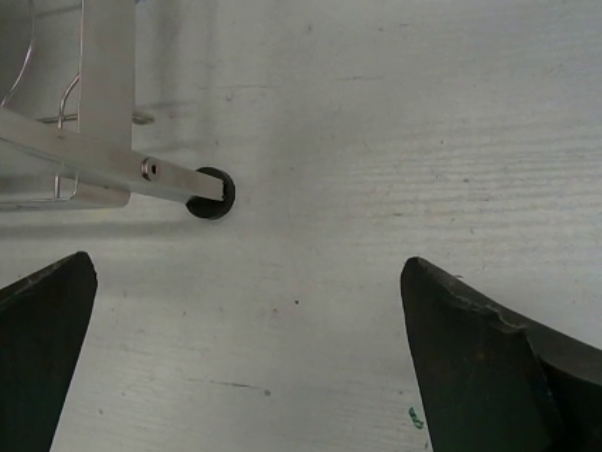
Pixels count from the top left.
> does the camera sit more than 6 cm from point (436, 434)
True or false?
true
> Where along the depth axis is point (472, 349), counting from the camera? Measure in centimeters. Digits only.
10.3
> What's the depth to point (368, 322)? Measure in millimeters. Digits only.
226
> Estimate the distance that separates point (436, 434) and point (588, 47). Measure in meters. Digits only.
0.156
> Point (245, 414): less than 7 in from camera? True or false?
false
